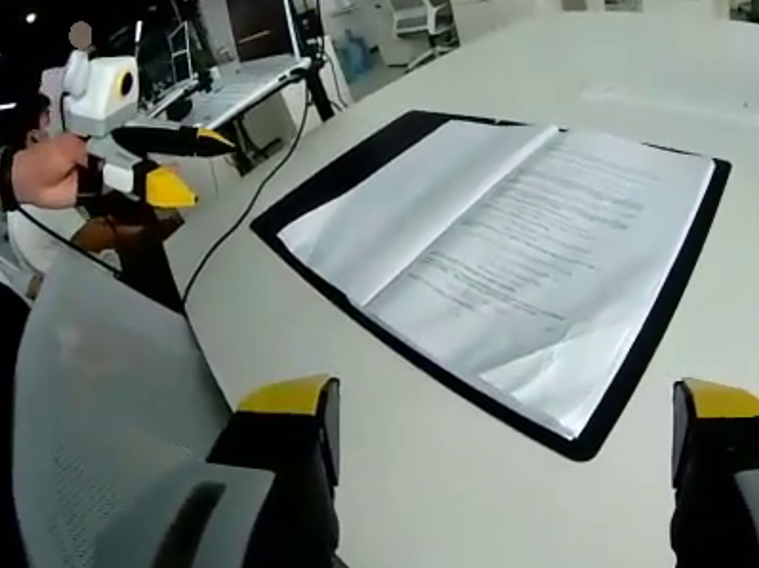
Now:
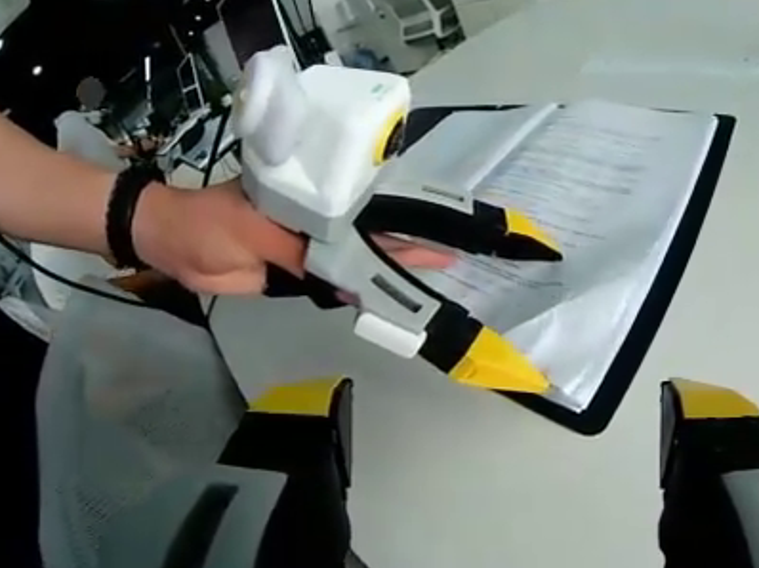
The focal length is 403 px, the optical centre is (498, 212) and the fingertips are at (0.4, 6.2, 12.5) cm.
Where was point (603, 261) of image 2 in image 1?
[599, 291]
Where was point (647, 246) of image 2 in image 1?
[643, 281]
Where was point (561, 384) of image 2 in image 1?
[555, 413]
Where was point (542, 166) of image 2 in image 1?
[541, 192]
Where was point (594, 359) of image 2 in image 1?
[587, 392]
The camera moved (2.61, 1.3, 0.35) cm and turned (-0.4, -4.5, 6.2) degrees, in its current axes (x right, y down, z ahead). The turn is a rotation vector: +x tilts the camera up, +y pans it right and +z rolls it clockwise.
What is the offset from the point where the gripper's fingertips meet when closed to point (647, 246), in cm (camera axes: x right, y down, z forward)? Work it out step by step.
Same point in image 1: (643, 281)
Lens distortion: small
With the camera's turn undone = (643, 281) rotated by (0.4, 4.5, -6.2) degrees = (686, 262)
Parallax in x = 686 - 647 = 39 px
Pixels from centre = 686 - 498 = 188 px
Depth = (focal length × move right - pixels from centre × move ahead) / parallax = (403 × 2.61 - 188 × 0.35) / 39 = (1051.83 - 65.8) / 39 = 986.03 / 39 = 25.3 cm
Right of the camera ≈ 9.8 cm
Down from the camera ≈ 2.3 cm
From the fingertips = (right, down, depth) - fingertips = (9.8, 2.3, 25.3) - (0.4, 6.2, 12.5) = (9.4, -3.9, 12.8) cm
Between the fingers? no
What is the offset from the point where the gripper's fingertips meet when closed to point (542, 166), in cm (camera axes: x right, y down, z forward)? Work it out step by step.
Same point in image 1: (541, 192)
Lens distortion: small
With the camera's turn undone = (541, 192) rotated by (0.4, 4.5, -6.2) degrees = (571, 183)
Parallax in x = 571 - 542 = 29 px
Pixels from centre = 571 - 498 = 73 px
Depth = (focal length × move right - pixels from centre × move ahead) / parallax = (403 × 2.61 - 73 × 0.35) / 29 = (1051.83 - 25.55) / 29 = 1026.28 / 29 = 35.4 cm
Right of the camera = (x - centre x) × depth / focal length = (542 - 498) × 35.4 / 403 = 3.9 cm
Down from the camera = (y - centre y) × depth / focal length = (166 - 212) × 35.4 / 403 = -4.0 cm
From the fingertips = (right, down, depth) - fingertips = (3.9, -4.0, 35.4) - (0.4, 6.2, 12.5) = (3.5, -10.2, 22.9) cm
Between the fingers? no
